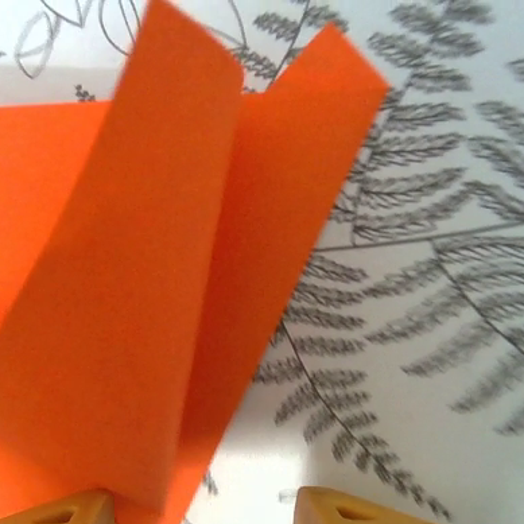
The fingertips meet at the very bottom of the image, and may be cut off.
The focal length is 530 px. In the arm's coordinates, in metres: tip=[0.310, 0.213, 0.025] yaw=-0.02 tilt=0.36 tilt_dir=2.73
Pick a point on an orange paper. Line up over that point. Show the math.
Orange paper: pixel (109, 252)
Going straight down, the gripper lands at: (226, 475)
Error right in the picture ≈ -0.018 m
Error up in the picture ≈ 0.045 m
Picture right, in the arm's axes = (cos(yaw), sin(yaw)) = (cos(-0.02), sin(-0.02)) = (1.000, -0.020)
Picture up, in the arm's axes = (-sin(yaw), cos(yaw)) = (0.020, 1.000)
Move = error right · picture right + error up · picture up = -0.018 · (1.000, -0.020) + 0.045 · (0.020, 1.000) = (-0.017, 0.045) m
Target = tip + move = (0.310, 0.213) + (-0.017, 0.045) = (0.293, 0.258) m
Length of the move = √((-0.017)² + 0.045²) = 0.048 m
Already lined up (within 0.02 m)? 0.048 ≥ 0.02, so no
